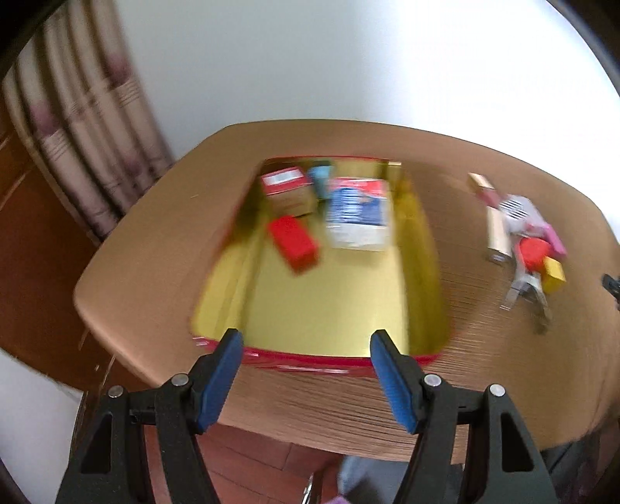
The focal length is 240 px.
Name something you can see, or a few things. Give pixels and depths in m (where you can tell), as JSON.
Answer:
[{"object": "plain white wall", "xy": [349, 62]}, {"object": "rounded wooden table", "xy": [163, 248], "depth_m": 0.306}]

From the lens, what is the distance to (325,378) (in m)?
0.185

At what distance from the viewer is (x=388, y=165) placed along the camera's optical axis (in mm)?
281

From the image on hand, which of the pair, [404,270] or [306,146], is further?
[306,146]

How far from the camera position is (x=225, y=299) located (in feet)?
0.701

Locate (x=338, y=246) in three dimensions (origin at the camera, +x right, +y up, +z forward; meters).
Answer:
(0.034, 0.022, 0.258)

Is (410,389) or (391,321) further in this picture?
(391,321)

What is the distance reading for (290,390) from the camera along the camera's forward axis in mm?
183

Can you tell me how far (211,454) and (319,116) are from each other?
110.5 cm

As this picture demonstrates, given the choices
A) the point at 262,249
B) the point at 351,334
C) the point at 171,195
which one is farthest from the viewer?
the point at 171,195

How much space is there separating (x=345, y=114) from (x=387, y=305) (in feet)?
1.727

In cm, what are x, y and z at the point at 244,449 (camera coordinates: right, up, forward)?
(-20.4, -60.3, 59.5)

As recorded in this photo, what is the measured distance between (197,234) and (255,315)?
16.5cm

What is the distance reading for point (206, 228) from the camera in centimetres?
31.5

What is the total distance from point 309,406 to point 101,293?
0.349m

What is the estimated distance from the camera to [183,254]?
29.2 centimetres

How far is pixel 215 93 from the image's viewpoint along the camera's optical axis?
549mm

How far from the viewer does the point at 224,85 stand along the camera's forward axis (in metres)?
0.526
